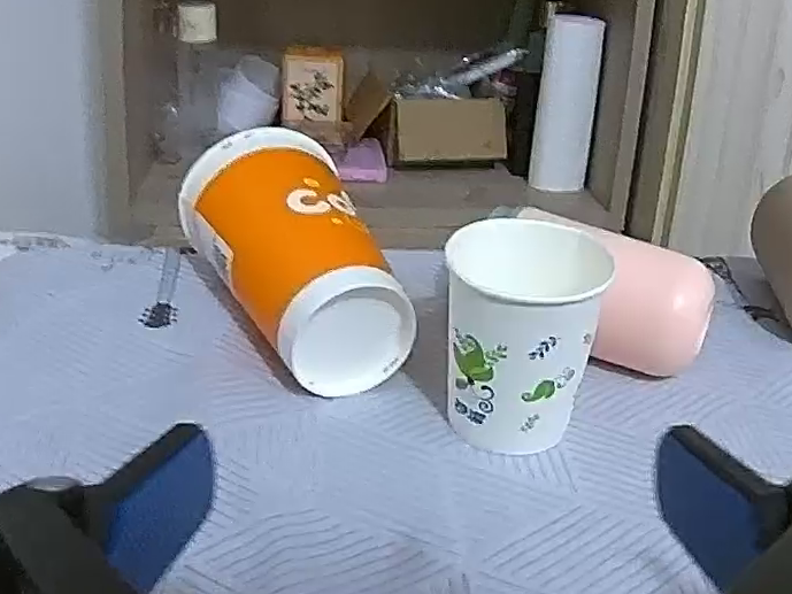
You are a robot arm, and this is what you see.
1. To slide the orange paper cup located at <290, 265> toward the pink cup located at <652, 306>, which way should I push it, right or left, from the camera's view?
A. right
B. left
A.
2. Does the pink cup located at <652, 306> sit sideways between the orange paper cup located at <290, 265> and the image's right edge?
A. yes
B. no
A.
